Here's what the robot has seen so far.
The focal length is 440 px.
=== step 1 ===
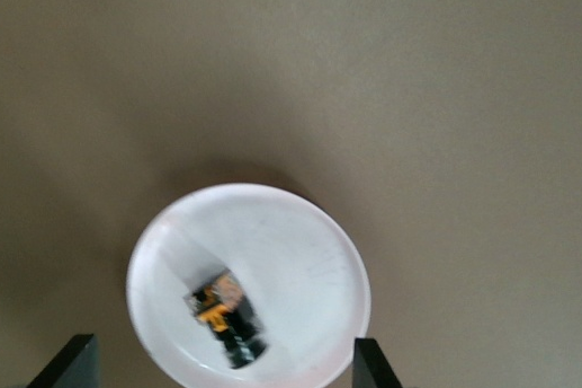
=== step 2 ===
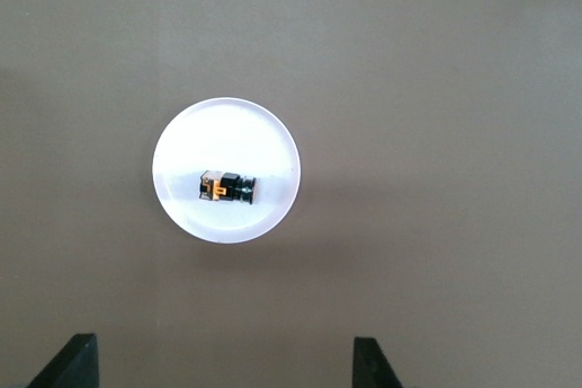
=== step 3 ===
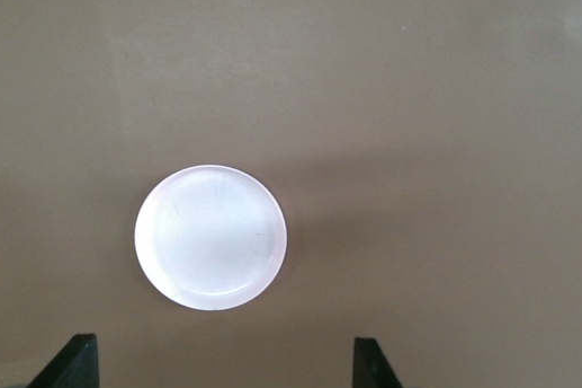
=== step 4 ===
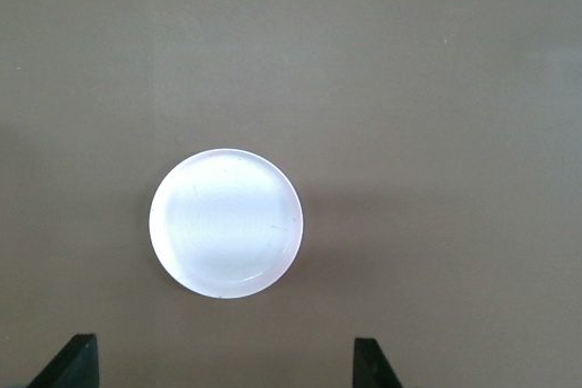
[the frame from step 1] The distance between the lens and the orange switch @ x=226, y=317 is 32 cm.
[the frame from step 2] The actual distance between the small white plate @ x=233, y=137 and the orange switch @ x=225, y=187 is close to 7 cm.
